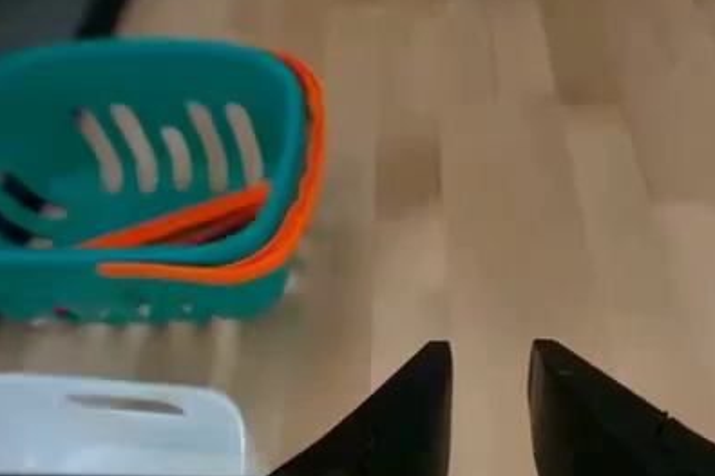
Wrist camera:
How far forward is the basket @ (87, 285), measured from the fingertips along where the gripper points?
0.17 meters

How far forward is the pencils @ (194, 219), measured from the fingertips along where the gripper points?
0.27 meters

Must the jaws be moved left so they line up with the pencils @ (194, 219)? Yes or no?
yes

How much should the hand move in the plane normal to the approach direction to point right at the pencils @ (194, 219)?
left 0.17 meters; down 0.05 meters

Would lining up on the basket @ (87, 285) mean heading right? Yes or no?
no

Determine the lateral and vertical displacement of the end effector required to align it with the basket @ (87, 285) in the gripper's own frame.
left 0.18 meters; down 0.05 meters

